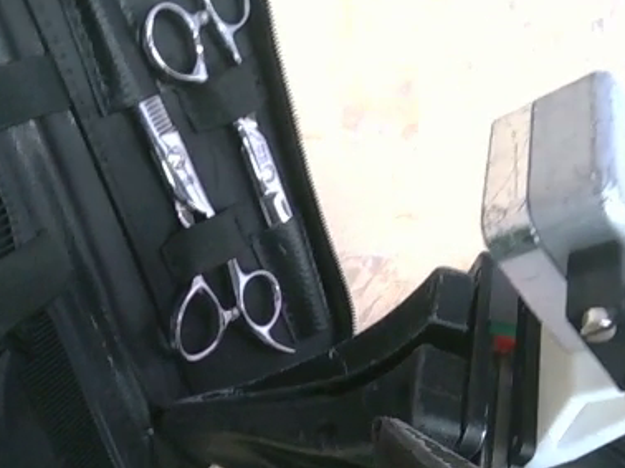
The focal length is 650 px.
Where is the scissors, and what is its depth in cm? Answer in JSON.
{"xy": [275, 202], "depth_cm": 26.5}
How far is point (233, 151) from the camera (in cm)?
25.6
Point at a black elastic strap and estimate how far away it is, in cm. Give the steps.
Position in the image: (25, 90)
Endpoints: (13, 62), (31, 117)
Apparent size = √((31 − 13)² + (117 − 62)²) = 58 px
Physical size ≈ 1.7 cm
Distance = focal length × physical size / apparent size = 650 × 1.7 / 58 = 19.1 cm
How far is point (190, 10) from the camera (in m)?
0.23
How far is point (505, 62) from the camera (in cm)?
39.7
